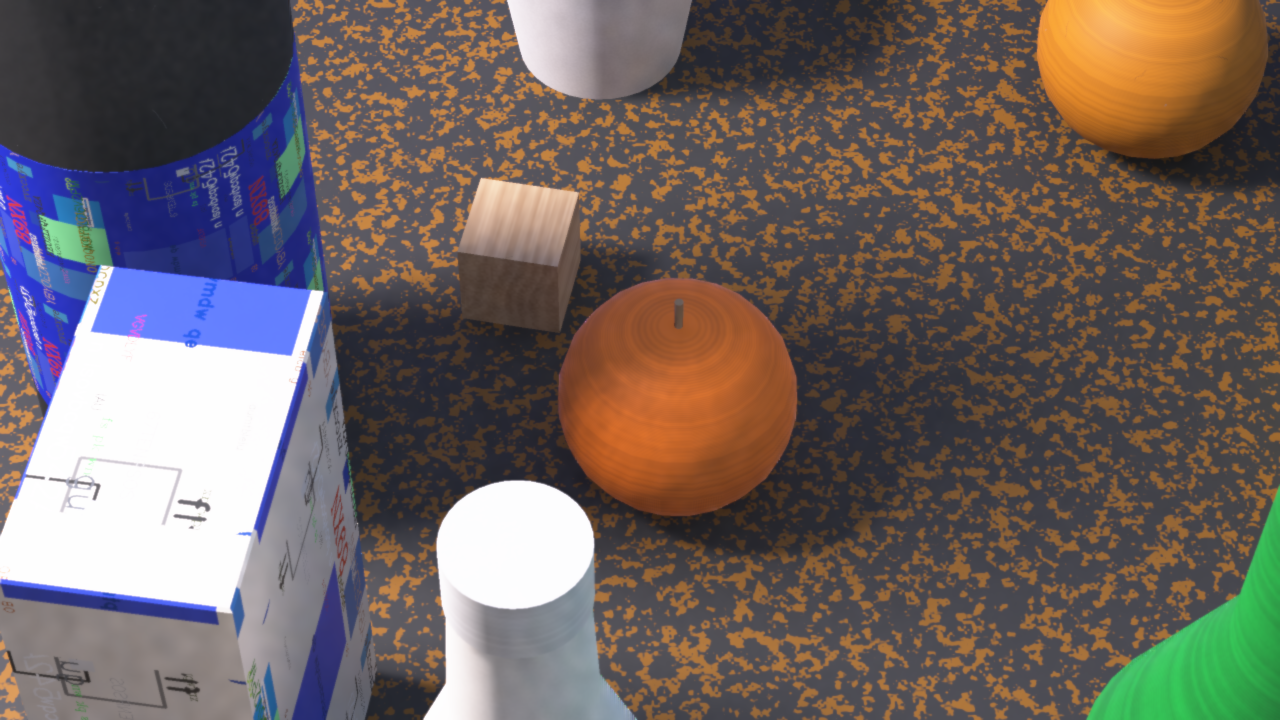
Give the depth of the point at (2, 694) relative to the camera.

approximately 79.0 cm

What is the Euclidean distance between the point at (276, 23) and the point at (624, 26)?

approximately 21.6 cm

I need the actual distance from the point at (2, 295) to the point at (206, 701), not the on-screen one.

approximately 28.1 cm

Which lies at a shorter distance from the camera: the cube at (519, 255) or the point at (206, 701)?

the point at (206, 701)

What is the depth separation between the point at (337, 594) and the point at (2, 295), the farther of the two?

approximately 16.0 cm

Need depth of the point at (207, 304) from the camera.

approximately 66.5 cm

